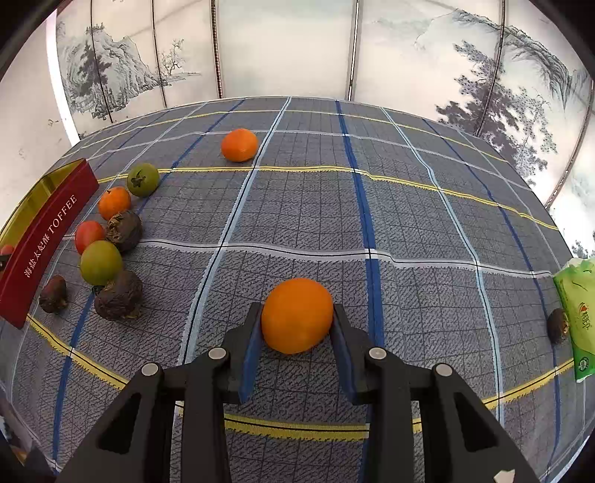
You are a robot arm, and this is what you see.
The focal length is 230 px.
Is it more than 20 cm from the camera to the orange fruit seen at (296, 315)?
no
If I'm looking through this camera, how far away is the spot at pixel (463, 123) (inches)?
21.3 in
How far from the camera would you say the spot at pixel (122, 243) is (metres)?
0.144 m
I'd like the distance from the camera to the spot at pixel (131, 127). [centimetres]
39.0 cm
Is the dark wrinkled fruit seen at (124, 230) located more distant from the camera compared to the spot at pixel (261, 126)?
no
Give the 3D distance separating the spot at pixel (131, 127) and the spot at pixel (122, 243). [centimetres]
46.7 cm
